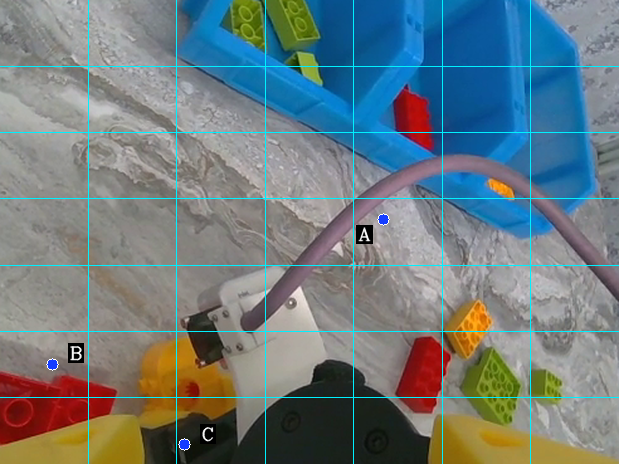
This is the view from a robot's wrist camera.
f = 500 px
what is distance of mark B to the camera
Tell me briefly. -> The camera is 0.272 m from mark B.
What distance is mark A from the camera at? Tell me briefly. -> 0.493 m from the camera.
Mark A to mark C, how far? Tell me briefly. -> Roughly 0.327 m in a straight line.
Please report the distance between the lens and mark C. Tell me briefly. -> Somewhere near 0.212 m.
